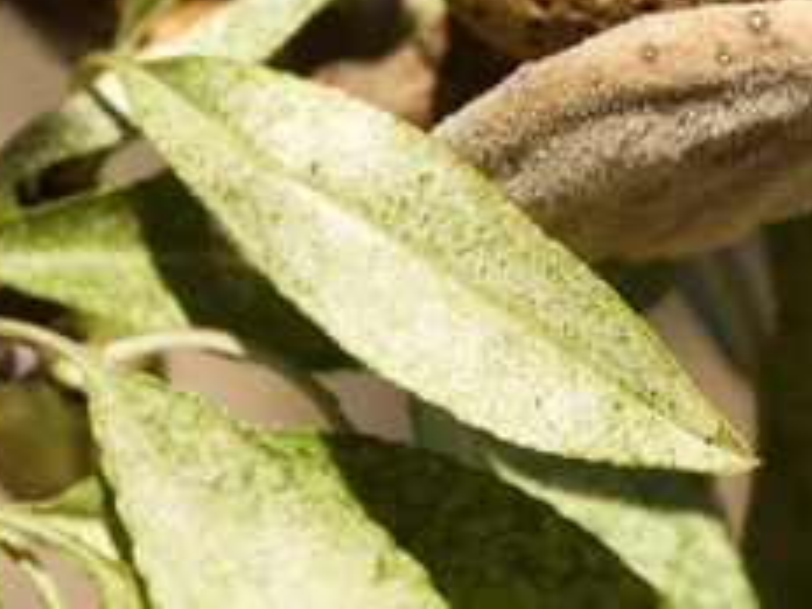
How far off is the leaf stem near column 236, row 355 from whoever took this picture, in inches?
8.3 in

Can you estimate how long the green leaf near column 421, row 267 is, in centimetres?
3.8 cm

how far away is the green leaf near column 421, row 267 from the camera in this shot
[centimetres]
18.6 cm

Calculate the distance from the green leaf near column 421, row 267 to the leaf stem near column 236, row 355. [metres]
0.028 m

